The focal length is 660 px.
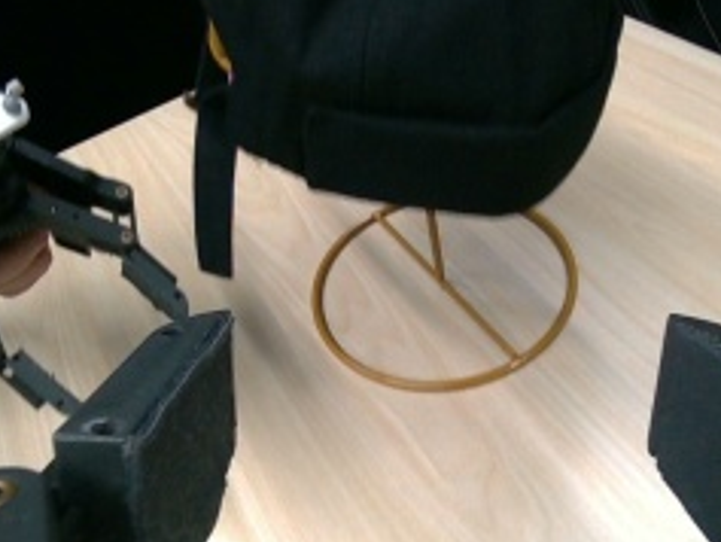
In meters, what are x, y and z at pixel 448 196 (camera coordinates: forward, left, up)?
(0.221, -0.030, 0.025)

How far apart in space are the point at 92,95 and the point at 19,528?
125.1cm

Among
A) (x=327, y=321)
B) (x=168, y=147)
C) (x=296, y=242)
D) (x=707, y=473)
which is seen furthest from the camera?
(x=168, y=147)

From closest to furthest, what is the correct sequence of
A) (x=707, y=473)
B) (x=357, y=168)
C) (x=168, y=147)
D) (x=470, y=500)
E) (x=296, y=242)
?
(x=707, y=473) → (x=357, y=168) → (x=470, y=500) → (x=296, y=242) → (x=168, y=147)

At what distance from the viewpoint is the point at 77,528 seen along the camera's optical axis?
0.07m

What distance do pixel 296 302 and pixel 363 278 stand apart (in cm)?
4.5

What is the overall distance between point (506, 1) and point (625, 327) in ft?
0.70

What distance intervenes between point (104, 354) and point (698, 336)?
15.68 inches

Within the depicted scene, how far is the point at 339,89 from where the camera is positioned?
0.684 feet

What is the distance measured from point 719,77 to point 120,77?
3.291ft

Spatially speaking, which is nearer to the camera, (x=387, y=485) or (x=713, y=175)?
(x=387, y=485)

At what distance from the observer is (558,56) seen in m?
0.21

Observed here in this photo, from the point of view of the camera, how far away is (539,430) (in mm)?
322

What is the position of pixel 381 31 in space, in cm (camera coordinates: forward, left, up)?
(20.2, -0.7, 7.2)

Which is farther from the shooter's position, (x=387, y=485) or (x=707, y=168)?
(x=707, y=168)

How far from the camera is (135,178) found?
1.823ft

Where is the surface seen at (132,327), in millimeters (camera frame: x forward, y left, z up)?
(434, 148, -37)

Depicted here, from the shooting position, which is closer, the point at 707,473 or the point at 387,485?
the point at 707,473

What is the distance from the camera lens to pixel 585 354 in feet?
1.14

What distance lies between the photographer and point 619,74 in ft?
1.67

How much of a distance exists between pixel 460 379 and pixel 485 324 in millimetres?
39

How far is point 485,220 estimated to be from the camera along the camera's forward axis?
1.412 ft

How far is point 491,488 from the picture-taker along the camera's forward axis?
30.8 cm
